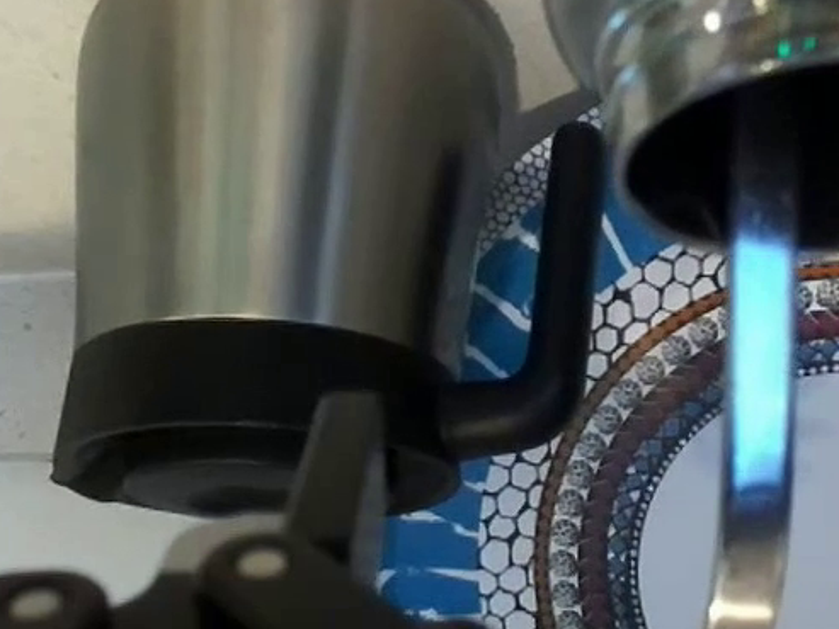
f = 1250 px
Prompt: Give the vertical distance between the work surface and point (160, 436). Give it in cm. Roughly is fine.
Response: 17 centimeters.

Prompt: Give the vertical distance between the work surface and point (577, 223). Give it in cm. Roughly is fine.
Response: 9 centimeters.

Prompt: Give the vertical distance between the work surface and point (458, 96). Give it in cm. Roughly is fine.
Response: 4 centimeters.

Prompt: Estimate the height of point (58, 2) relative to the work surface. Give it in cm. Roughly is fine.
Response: 0 centimeters.

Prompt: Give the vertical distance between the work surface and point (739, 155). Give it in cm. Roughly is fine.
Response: 19 centimeters.

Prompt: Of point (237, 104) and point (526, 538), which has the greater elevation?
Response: Point (526, 538).

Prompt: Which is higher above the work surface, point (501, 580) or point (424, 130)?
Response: Point (501, 580).

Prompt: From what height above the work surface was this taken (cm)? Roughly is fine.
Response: 28 centimeters.

